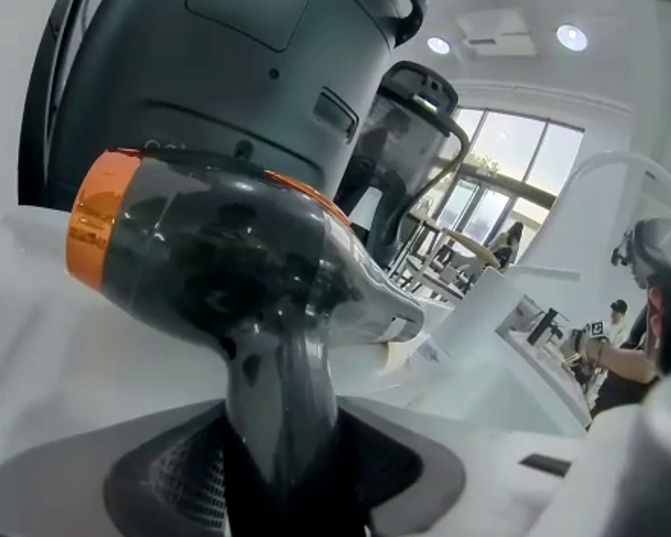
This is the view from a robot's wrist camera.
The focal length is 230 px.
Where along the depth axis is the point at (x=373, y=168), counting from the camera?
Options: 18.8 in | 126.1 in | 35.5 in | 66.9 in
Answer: 35.5 in
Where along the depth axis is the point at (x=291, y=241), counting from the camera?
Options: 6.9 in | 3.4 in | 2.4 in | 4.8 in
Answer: 3.4 in
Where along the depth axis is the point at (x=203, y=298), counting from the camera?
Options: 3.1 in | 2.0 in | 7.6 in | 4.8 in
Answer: 3.1 in
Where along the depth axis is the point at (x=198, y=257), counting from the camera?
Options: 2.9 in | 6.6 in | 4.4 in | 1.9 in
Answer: 2.9 in
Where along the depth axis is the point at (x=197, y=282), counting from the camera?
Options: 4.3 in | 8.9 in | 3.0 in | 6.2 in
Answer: 3.0 in
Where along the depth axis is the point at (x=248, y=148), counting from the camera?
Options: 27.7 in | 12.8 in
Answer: 12.8 in
